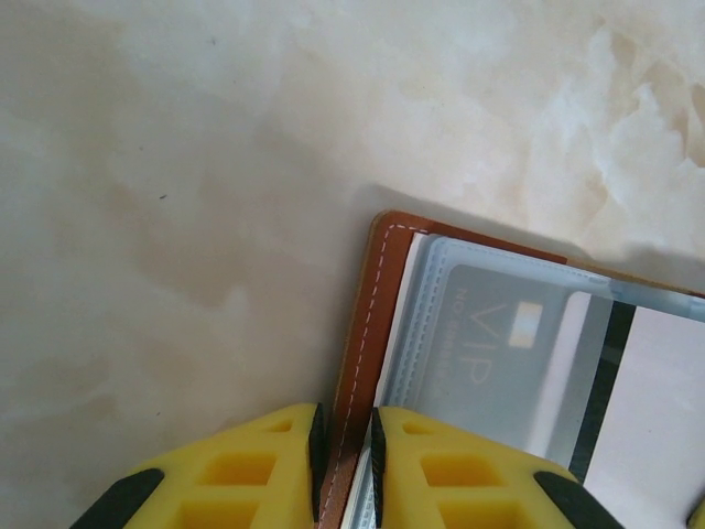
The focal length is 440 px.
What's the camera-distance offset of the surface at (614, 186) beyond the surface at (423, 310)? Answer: approx. 2.5 cm
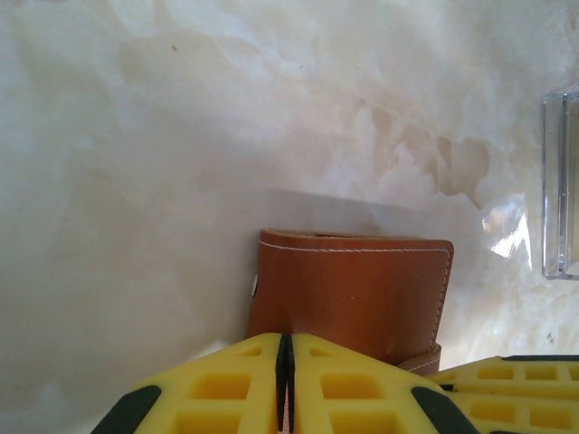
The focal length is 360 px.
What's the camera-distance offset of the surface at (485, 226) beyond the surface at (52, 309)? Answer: approx. 8.8 cm
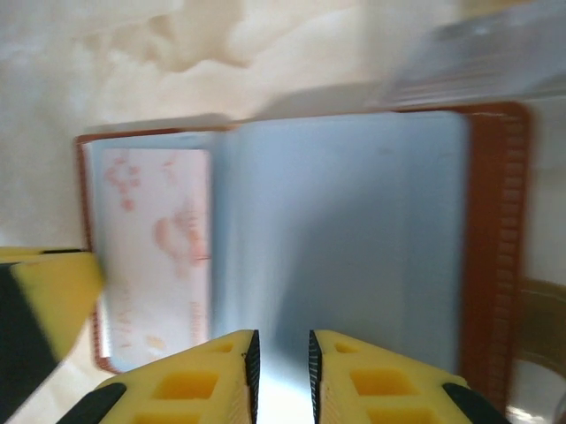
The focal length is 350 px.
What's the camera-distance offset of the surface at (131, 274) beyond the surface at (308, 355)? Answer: approx. 3.2 cm
